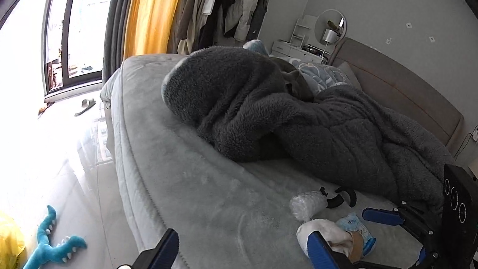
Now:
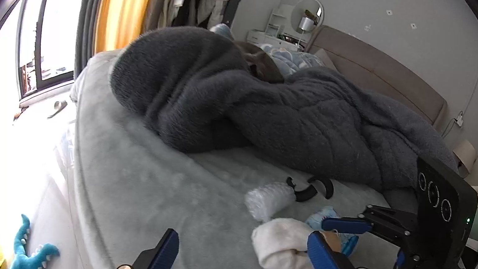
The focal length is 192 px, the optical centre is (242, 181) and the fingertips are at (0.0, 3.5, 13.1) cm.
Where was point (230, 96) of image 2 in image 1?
[280, 118]
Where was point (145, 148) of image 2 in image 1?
[201, 155]
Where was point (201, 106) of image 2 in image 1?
[256, 124]
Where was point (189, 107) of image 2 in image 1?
[246, 124]
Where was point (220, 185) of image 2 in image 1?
[268, 191]
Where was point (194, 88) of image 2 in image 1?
[250, 108]
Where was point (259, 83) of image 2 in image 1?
[300, 105]
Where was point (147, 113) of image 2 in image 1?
[201, 124]
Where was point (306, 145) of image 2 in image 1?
[336, 161]
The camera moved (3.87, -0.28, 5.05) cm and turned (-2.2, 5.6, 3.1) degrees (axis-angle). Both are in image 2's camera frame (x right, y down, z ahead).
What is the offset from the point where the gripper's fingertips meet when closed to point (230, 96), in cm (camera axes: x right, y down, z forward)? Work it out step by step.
Match in image 1: (280, 118)
Lens distortion: too large to triangulate
Depth ≈ 21.4 cm
Right of the camera ≈ -1.4 cm
Down from the camera ≈ -10.1 cm
Offset = (right, down, depth) - fingertips = (-1.4, -10.1, 21.4) - (0.0, 3.5, 13.1) = (-1.4, -13.6, 8.3) cm
Between the fingers? no
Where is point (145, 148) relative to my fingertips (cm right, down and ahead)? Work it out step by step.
Match in image 1: (201, 155)
Lens distortion: too large to triangulate
Depth ≈ 23.8 cm
Right of the camera ≈ -13.4 cm
Down from the camera ≈ -4.4 cm
Offset = (right, down, depth) - fingertips = (-13.4, -4.4, 23.8) - (0.0, 3.5, 13.1) = (-13.4, -7.9, 10.7) cm
Between the fingers? no
